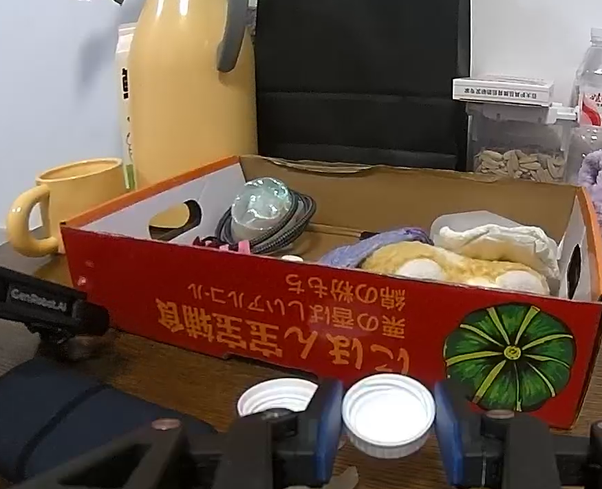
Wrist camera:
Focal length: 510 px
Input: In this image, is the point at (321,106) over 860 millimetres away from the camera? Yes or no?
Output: No
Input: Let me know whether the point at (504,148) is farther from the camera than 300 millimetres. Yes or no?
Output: Yes
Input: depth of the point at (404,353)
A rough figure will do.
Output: 230 millimetres
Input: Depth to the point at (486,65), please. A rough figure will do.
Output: 592 millimetres
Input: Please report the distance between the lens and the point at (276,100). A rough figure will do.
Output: 610 millimetres
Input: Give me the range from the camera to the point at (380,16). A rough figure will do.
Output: 526 millimetres
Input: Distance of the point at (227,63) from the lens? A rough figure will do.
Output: 465 millimetres
